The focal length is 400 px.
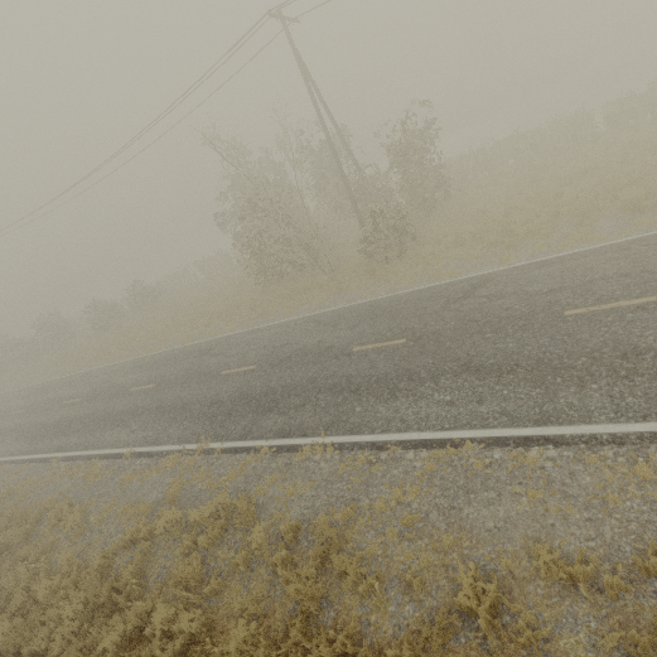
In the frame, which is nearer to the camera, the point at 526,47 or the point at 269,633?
the point at 269,633

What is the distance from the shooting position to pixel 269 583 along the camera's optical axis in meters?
7.67

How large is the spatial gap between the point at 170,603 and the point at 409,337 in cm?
847

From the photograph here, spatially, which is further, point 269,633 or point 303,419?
point 303,419

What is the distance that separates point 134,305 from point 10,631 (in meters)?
27.7

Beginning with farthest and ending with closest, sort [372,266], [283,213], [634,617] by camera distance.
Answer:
[283,213] > [372,266] > [634,617]

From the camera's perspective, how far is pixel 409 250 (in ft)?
63.2

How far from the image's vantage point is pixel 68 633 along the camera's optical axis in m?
8.37

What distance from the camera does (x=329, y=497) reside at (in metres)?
8.76

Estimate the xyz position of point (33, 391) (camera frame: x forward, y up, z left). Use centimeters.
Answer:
(2655, -413, 1977)

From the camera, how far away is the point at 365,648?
6.19 metres

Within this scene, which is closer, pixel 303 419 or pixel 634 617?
pixel 634 617

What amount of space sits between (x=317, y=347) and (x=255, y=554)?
7.25 metres

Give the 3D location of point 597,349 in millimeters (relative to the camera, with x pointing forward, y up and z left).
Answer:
(8689, -404, -5565)

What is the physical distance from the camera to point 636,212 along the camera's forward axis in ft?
43.7

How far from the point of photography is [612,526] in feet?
20.2

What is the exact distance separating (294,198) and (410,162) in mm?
6262

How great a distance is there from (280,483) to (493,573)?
16.3ft

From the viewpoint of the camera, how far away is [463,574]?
597 centimetres

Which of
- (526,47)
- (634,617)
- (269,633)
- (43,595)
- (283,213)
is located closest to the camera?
(634,617)

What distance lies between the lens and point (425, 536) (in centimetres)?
719
